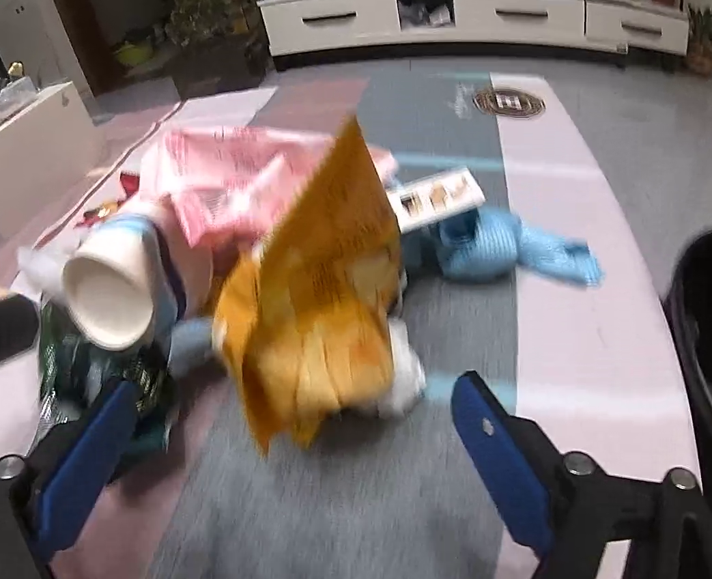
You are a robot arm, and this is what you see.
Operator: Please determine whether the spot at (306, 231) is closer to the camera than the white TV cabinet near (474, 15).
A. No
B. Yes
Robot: B
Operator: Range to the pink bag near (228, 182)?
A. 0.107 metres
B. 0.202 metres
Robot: B
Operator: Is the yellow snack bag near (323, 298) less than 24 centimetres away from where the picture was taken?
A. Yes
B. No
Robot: A
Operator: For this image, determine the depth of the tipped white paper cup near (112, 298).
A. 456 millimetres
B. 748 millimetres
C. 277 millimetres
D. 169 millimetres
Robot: D
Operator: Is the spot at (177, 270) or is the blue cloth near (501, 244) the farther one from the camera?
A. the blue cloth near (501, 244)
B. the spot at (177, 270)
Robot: A
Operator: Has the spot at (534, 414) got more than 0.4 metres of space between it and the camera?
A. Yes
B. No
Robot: B
